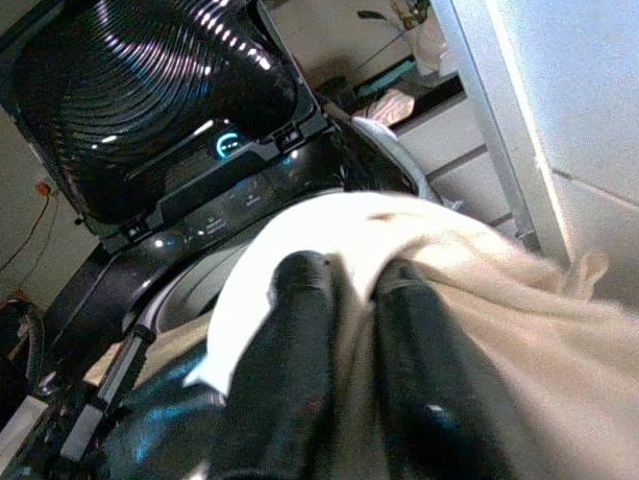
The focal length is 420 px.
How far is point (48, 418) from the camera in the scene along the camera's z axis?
5.73 inches

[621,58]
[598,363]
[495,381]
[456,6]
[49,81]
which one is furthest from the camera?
[49,81]

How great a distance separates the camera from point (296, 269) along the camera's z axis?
0.09m

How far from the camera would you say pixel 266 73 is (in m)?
0.68

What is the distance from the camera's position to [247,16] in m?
0.66

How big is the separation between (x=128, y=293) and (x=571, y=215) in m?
0.72

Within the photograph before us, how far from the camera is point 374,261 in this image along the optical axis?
0.10 m

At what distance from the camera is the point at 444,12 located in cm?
28.5

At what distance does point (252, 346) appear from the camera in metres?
0.07

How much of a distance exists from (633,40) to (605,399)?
0.16 metres

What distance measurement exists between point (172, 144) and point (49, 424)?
642 mm

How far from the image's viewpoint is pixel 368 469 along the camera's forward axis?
0.07 m

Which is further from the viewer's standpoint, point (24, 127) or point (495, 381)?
point (24, 127)

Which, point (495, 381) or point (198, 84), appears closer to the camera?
point (495, 381)

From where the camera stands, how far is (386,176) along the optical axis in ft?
1.49

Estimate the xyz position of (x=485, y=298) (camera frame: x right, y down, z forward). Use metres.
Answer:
(0.042, 0.015, 0.108)

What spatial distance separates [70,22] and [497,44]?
0.67 meters

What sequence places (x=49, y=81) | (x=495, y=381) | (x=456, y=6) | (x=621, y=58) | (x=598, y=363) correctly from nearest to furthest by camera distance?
1. (x=495, y=381)
2. (x=598, y=363)
3. (x=621, y=58)
4. (x=456, y=6)
5. (x=49, y=81)

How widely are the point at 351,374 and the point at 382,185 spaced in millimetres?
388

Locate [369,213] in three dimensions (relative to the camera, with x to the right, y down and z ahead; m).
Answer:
(0.013, -0.007, 0.112)

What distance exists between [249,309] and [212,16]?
661 millimetres

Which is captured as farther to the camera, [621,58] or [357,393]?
[621,58]

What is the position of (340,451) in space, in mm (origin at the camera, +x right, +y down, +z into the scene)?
(3, 34, 68)
